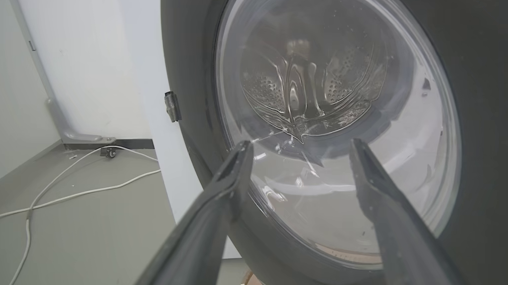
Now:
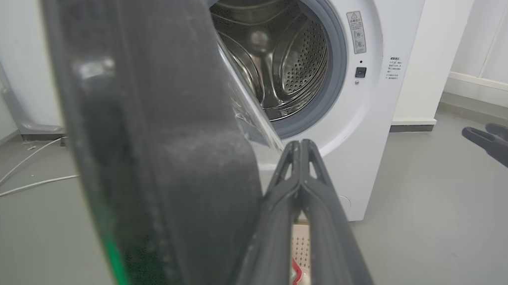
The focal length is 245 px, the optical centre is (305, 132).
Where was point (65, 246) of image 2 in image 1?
[105, 264]
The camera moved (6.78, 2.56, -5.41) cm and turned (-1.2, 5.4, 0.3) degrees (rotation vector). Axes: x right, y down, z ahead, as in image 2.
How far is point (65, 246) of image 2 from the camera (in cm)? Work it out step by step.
Same point in image 1: (105, 264)
Lens distortion: too large to triangulate
Depth by eye ≈ 62.0 cm
